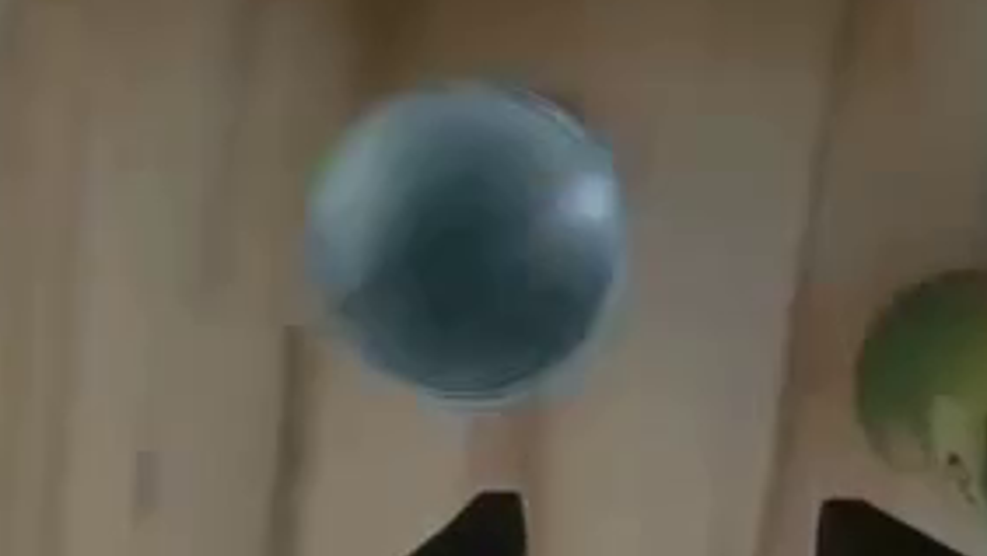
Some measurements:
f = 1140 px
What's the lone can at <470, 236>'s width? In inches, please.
roughly 2.6 inches
